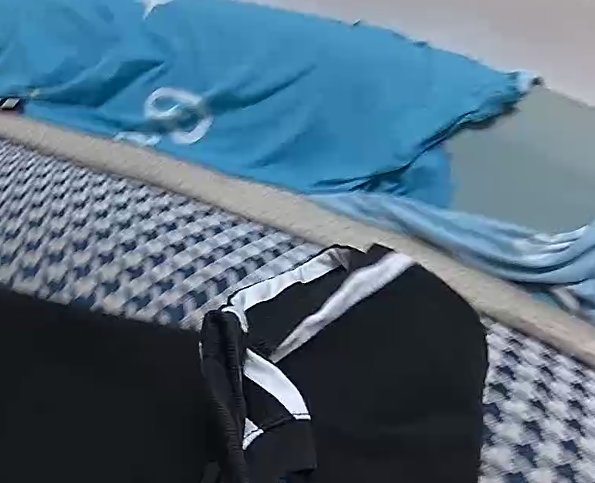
Need the closer of the spot at (374, 32) and the spot at (45, 288) to the camera.
(1) the spot at (374, 32)
(2) the spot at (45, 288)

(2)

What's the distance from my viewpoint to the spot at (92, 150)?
(1) 266 millimetres
(2) 518 millimetres

(2)

What's the 3D distance the spot at (92, 150) to the spot at (374, 32)?
(1) 34 millimetres
(2) 69 millimetres
(3) 278 millimetres
(4) 138 millimetres

(3)

Distance from the spot at (420, 163) to the spot at (308, 252)?
(1) 40 millimetres
(2) 113 millimetres
(3) 67 millimetres

(2)

From where this photo was taken, how far away is the spot at (308, 252)?
(1) 413 millimetres
(2) 737 millimetres
(3) 1313 millimetres
(4) 232 millimetres

(1)

Camera-to-spot at (442, 71) range?
(1) 232 millimetres
(2) 836 millimetres
(3) 1587 millimetres
(4) 440 millimetres

(4)

From the camera, how far is the spot at (420, 163)?
(1) 435 millimetres
(2) 926 millimetres
(3) 1351 millimetres
(4) 635 millimetres

(1)

